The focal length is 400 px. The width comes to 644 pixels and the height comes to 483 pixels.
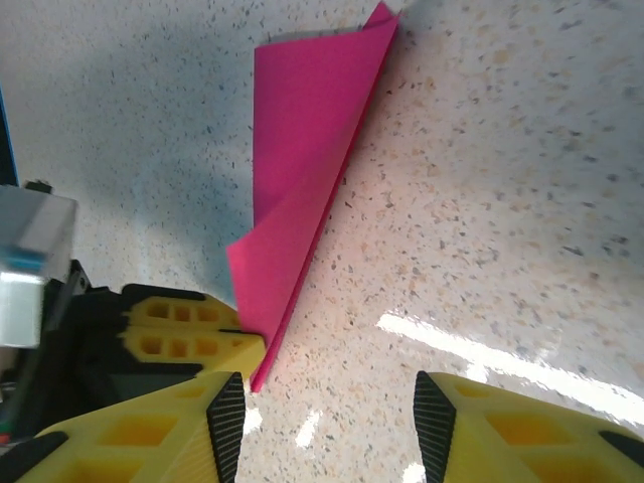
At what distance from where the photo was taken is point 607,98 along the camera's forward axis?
0.104 meters

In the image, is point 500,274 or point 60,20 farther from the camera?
point 60,20

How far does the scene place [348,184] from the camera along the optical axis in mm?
169

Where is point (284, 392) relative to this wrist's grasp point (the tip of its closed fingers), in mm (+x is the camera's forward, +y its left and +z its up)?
(136, 24, -51)

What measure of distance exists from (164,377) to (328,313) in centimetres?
7.8

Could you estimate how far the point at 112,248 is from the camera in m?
0.374

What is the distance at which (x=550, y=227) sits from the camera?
0.392 feet

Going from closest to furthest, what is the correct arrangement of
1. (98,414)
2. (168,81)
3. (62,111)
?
1. (98,414)
2. (168,81)
3. (62,111)

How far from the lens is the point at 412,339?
6.38 inches

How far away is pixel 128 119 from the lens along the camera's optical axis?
298mm

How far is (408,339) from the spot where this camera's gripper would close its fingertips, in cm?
7.8

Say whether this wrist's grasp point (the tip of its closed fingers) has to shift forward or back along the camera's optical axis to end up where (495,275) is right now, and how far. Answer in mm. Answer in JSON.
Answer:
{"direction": "forward", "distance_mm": 41}

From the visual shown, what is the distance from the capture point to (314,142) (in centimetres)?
17.4

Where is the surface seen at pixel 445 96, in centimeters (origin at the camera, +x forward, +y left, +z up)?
(13.4, -4.2, 5.1)

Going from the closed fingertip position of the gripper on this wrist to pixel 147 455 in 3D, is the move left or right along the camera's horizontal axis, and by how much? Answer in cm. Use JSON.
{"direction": "left", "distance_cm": 2.7}

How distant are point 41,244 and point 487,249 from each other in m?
0.143

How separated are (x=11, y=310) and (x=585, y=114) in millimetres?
180

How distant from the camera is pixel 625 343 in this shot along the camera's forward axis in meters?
0.112

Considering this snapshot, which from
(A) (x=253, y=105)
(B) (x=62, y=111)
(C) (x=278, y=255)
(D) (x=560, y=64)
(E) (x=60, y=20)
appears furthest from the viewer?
(B) (x=62, y=111)

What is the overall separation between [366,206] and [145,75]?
201 millimetres

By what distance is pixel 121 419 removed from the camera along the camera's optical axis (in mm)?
68

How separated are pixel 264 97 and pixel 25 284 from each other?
12.7cm

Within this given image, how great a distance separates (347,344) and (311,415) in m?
0.057

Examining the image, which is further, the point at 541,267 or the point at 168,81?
the point at 168,81

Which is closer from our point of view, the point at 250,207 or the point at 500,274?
the point at 500,274

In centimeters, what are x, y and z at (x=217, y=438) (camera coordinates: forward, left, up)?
(7.4, 2.0, -3.7)

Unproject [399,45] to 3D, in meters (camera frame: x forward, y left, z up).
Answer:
(0.141, -0.028, 0.072)
